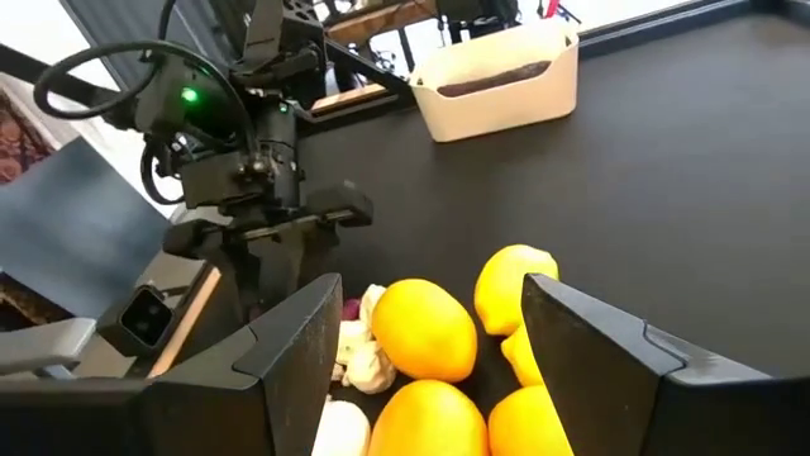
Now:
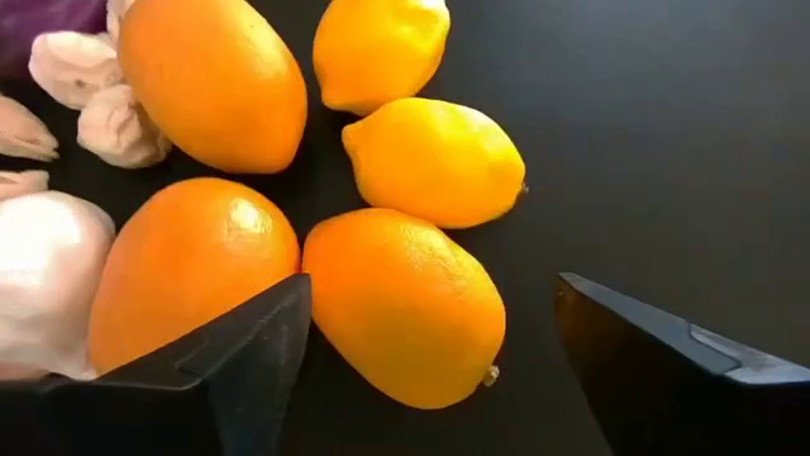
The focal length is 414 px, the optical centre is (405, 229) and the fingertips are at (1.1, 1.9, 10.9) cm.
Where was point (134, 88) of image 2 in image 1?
[379, 340]
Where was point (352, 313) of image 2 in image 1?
out of view
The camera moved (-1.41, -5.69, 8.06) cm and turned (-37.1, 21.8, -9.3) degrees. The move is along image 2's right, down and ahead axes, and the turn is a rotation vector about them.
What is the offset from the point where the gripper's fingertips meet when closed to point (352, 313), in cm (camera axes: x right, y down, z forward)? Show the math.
Match in image 1: out of view, so can't triangulate
Estimated depth ≈ 13.0 cm
Right of the camera = (x - centre x) × depth / focal length = (352 - 405) × 13.0 / 414 = -1.7 cm
Down from the camera = (y - centre y) × depth / focal length = (313 - 229) × 13.0 / 414 = 2.6 cm
Offset = (right, down, depth) - fingertips = (-1.7, 2.6, 13.0) - (1.1, 1.9, 10.9) = (-2.8, 0.7, 2.1) cm
Between the fingers? no
